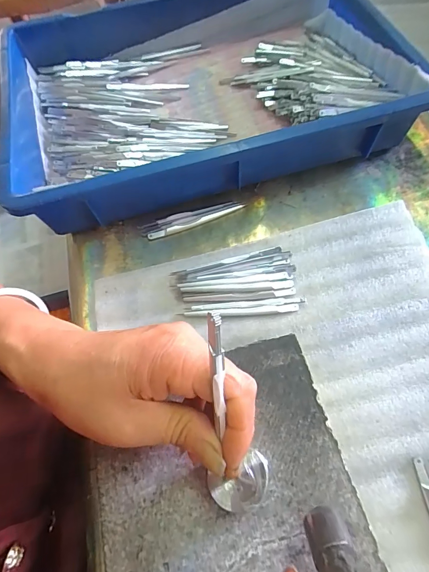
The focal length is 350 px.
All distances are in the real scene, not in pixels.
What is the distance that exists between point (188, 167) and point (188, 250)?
0.084 meters

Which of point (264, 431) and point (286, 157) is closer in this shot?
point (264, 431)

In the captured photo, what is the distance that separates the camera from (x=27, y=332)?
20.3 centimetres

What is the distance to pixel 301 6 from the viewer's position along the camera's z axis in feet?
1.507

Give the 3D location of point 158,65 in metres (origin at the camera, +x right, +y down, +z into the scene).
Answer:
(-0.077, -0.303, 0.467)

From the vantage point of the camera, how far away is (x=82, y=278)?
0.354 metres

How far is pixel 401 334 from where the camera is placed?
0.302 metres

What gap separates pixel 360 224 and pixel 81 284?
286 mm

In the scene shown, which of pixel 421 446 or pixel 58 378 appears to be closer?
pixel 58 378

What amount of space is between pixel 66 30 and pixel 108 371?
479mm

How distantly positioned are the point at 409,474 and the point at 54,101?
20.78 inches

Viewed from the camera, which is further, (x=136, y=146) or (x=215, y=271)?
(x=136, y=146)

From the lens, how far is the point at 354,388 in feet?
0.944

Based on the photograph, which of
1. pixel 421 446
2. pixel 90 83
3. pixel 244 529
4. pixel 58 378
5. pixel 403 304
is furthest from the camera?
pixel 90 83

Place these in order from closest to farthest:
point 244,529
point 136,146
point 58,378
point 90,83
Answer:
point 58,378 < point 244,529 < point 136,146 < point 90,83

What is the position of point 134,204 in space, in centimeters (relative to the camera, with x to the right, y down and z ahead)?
(-8.1, -8.2, 35.0)

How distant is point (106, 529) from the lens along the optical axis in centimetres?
21.8

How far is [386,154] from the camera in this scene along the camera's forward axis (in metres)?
0.388

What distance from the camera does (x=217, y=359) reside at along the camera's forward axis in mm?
156

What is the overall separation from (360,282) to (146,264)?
207 millimetres

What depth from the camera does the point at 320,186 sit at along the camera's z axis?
37.5 centimetres

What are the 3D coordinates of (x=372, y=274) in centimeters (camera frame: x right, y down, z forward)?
(14.8, -1.1, 32.7)

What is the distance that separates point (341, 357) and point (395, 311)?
66 millimetres
